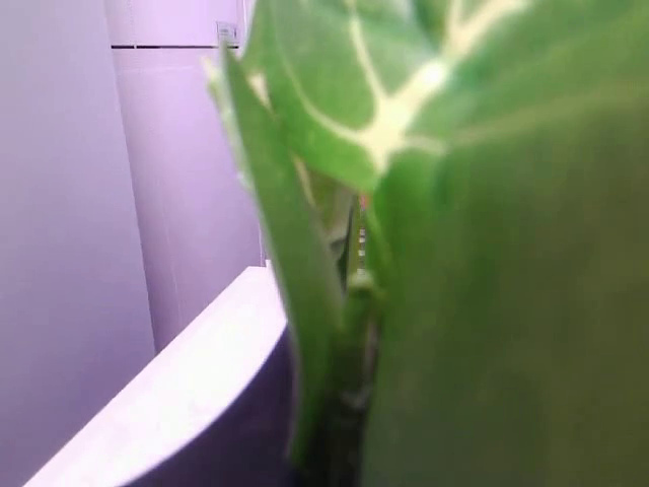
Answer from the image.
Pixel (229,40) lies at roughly 142.8 centimetres from the camera.
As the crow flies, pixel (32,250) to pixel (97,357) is 26.8 centimetres.
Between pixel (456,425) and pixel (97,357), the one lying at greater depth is pixel (97,357).
